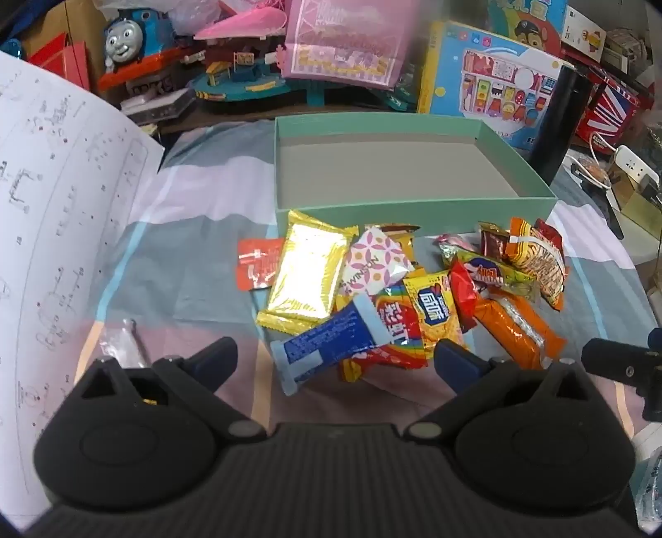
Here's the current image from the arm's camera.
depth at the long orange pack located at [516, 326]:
26.7 centimeters
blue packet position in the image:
[331, 339]
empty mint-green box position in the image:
[413, 212]
